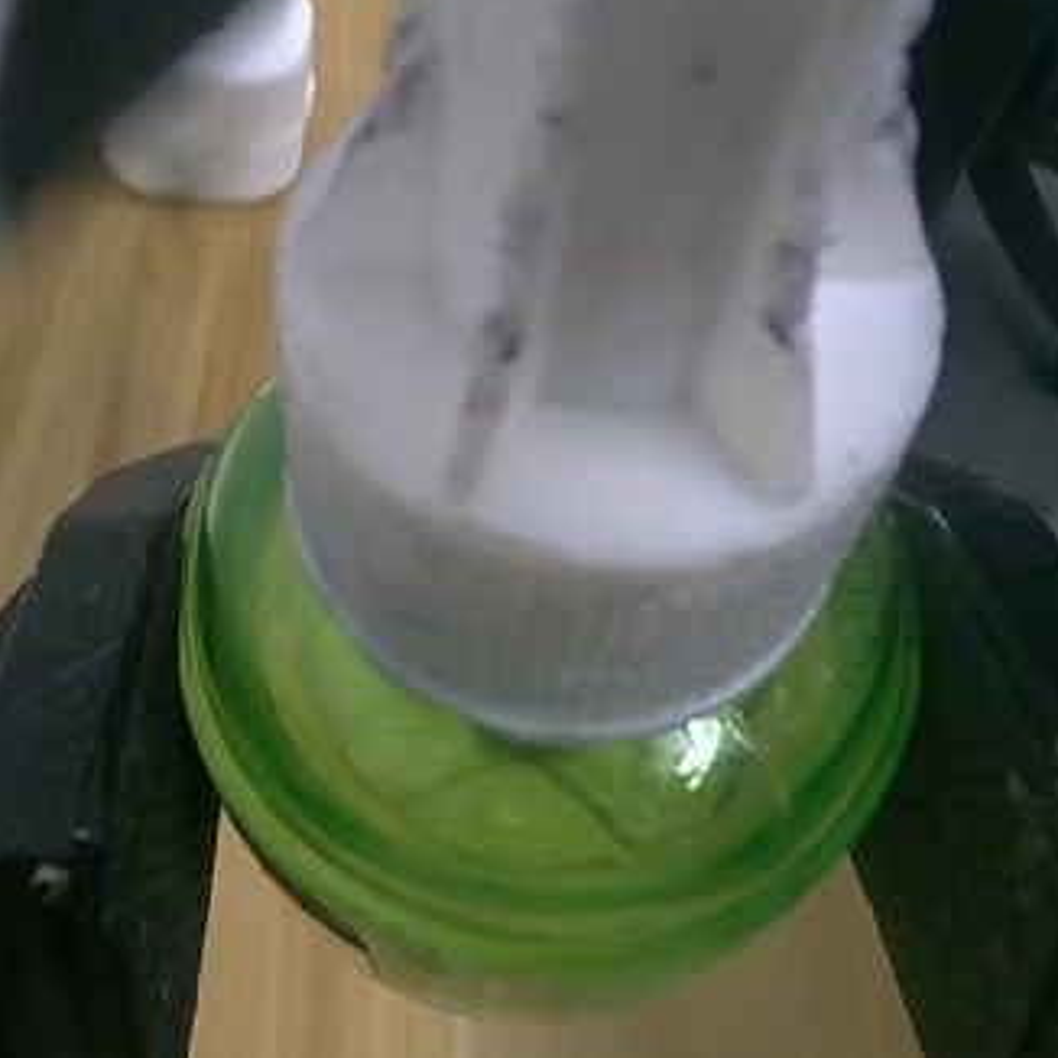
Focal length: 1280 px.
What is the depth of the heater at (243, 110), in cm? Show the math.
True span ≈ 6.0 cm
Endpoints: (158, 197), (314, 40)
Span in pixels = √((314 - 158)² + (197 - 40)²) = 221 px
Depth = focal length · true span / span in pixels = 1280 · 6.0 / 221 = 34.8 cm
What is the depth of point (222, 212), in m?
0.348
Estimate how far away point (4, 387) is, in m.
0.303
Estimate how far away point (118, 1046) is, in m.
0.061
